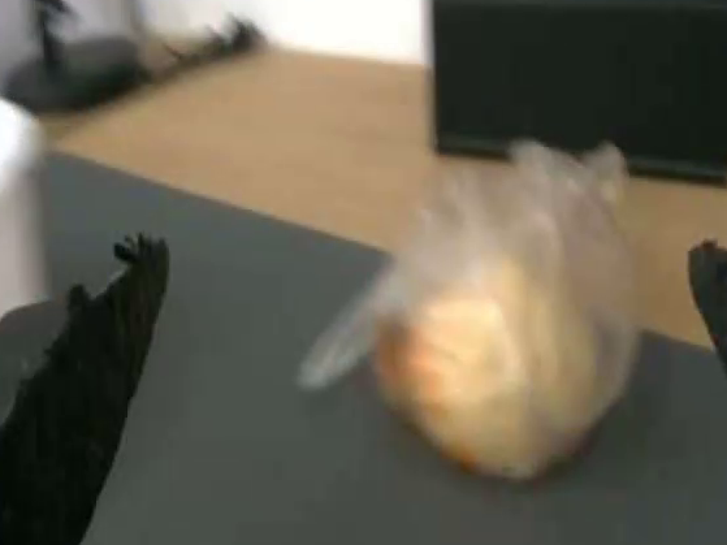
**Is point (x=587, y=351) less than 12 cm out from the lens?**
no

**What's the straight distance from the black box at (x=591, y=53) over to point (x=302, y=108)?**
A string stretched from the black box at (x=591, y=53) to point (x=302, y=108) would measure 27.1 cm.

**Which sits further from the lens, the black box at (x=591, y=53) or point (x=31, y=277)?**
Between point (x=31, y=277) and the black box at (x=591, y=53), the one lying at greater depth is the black box at (x=591, y=53).

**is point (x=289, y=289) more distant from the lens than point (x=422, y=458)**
yes

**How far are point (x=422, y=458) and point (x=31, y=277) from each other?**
The distance of point (x=422, y=458) from point (x=31, y=277) is about 17.9 cm.

